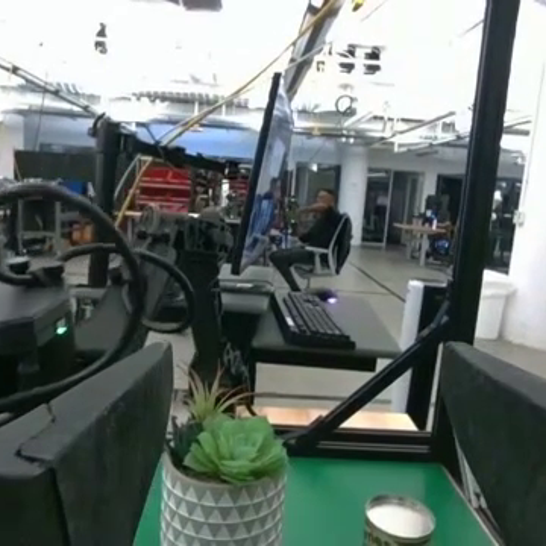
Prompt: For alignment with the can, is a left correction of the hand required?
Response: No.

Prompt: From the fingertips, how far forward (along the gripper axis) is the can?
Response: 26.4 centimetres.

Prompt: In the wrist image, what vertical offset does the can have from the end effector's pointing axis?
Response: Down: 32.2 centimetres.

